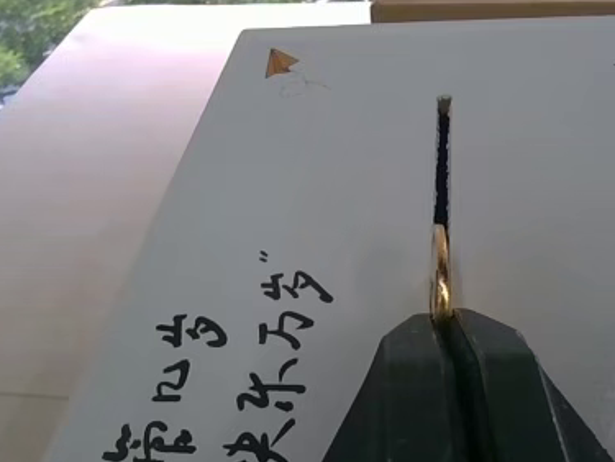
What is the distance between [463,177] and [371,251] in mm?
28

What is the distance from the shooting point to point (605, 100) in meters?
0.146

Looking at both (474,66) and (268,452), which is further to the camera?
(474,66)

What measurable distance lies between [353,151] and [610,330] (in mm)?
68

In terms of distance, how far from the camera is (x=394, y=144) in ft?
0.475

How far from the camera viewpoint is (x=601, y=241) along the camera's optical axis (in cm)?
11.5

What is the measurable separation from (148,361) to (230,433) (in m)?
0.021

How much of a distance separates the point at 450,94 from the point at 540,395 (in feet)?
0.340

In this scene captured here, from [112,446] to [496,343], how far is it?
6.1cm

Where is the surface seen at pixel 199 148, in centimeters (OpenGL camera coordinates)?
(-2.5, 1.9, -15.7)

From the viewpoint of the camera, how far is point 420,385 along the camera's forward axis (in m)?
0.068

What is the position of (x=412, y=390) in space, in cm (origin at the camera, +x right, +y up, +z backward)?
(1.1, -1.7, -6.7)

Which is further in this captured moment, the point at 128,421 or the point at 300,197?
the point at 300,197

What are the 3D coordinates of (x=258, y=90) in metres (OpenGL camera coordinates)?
(-0.012, 0.035, -0.170)

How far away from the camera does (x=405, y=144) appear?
0.144m

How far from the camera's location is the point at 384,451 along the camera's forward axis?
61mm

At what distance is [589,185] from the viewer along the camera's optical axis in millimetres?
126

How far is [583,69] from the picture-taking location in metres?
0.155

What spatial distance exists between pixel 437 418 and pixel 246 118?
113mm

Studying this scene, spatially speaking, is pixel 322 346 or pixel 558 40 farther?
pixel 558 40

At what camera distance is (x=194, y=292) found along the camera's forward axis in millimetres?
122
